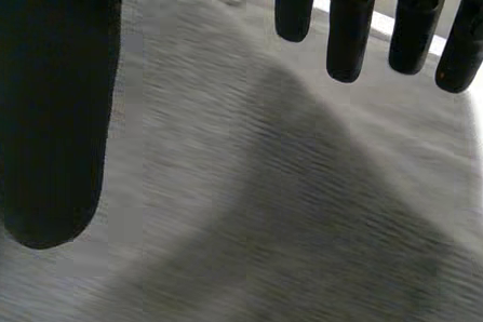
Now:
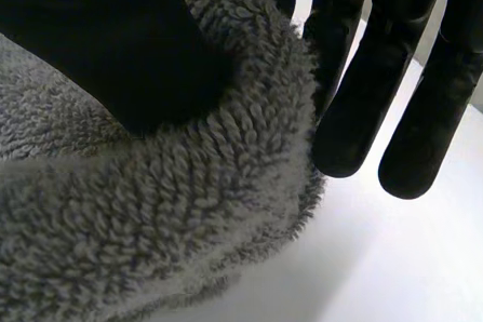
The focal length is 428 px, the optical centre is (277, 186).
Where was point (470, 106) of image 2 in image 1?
out of view
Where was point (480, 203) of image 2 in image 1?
out of view
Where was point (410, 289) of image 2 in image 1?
out of view
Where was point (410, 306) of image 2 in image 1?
out of view
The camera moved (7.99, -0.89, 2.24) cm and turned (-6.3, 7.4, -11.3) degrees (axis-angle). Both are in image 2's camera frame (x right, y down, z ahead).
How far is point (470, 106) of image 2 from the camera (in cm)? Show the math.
In image 1: out of view, so can't triangulate
Estimated depth ≈ 56.5 cm
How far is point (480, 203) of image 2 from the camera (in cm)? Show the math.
In image 1: out of view, so can't triangulate
Estimated depth ≈ 37.6 cm
